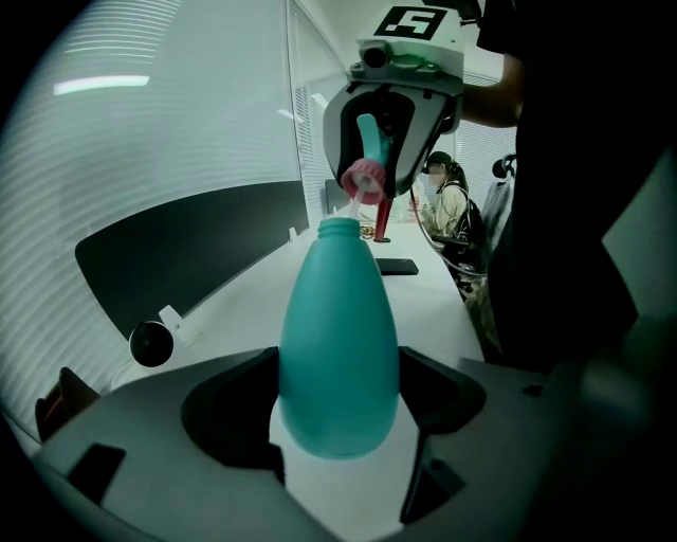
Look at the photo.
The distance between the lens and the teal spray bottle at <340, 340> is 6 centimetres.
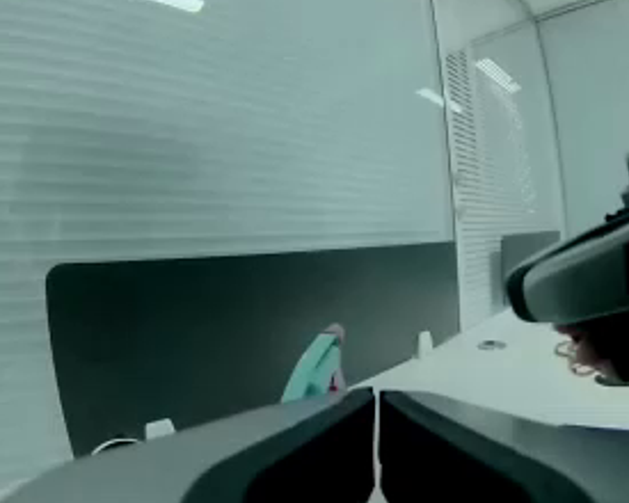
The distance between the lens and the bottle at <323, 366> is 23 centimetres.
